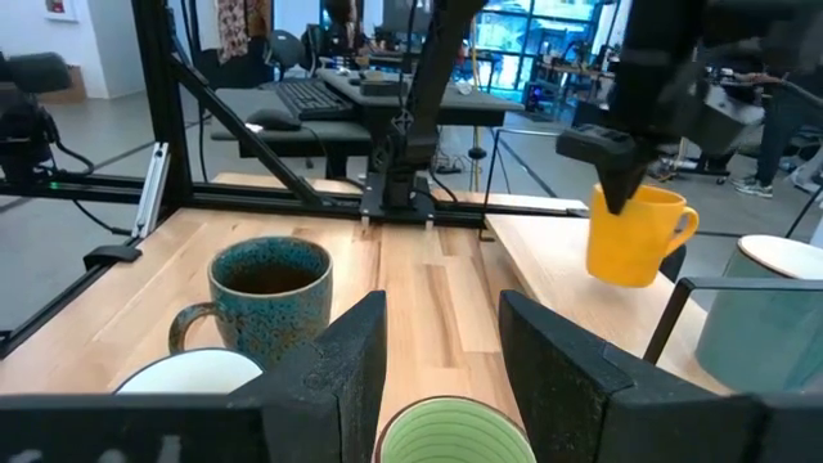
**Question:** Where's the teal-looking mug seen at (759,353) relative to the claw, left or right?
**Answer:** Right.

**Question:** What advance is still needed to bring the fingertips level with the teal-looking mug seen at (759,353)?
**Answer:** Around 18.8 cm.

